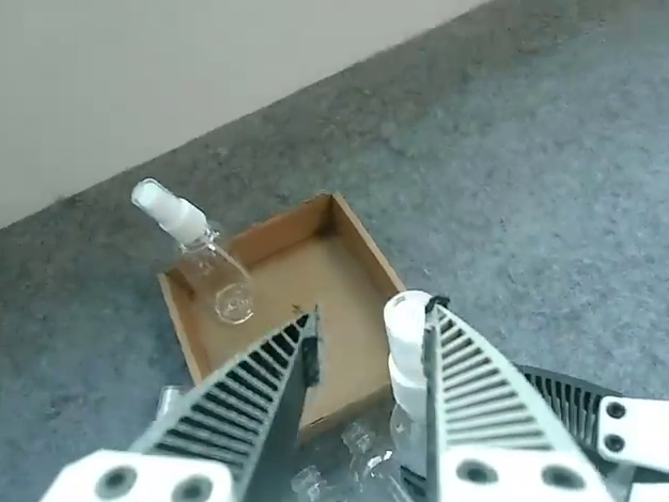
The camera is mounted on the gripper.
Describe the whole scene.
A shallow brown open box sits on a mottled blue-grey surface, with a clear white-topped bottle standing in it. Another white-topped bottle and some clear bottle-like items are near the gripper's ribbed fingers. A plain pale wall is visible at the top left.

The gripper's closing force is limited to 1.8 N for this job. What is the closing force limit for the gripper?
The closing force limit is 1.8 N.

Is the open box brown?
Yes, the open box is brown.

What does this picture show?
It shows a gripper's view of clear bottles with white tops in and around a shallow open box on a grey surface.

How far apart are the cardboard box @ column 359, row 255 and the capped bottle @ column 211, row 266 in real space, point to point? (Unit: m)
0.120 m.

